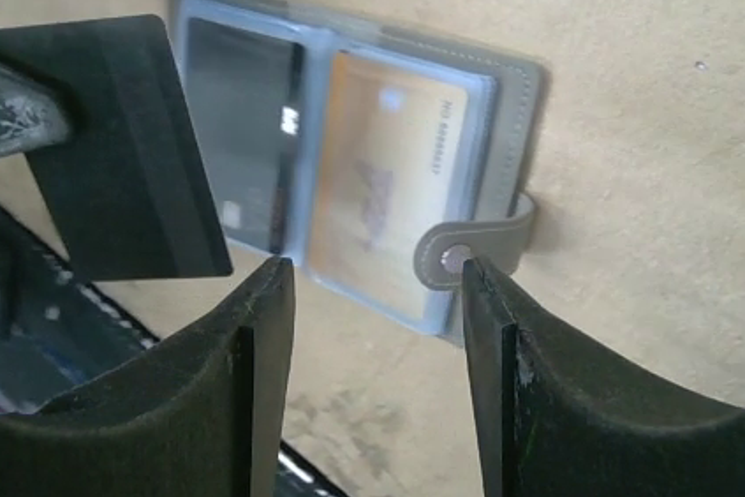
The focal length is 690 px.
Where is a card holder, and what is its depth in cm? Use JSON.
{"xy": [361, 143], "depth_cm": 24.1}
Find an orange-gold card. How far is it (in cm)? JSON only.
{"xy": [393, 120], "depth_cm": 23.2}
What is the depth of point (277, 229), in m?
0.273
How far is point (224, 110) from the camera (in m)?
0.269
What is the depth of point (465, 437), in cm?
26.3
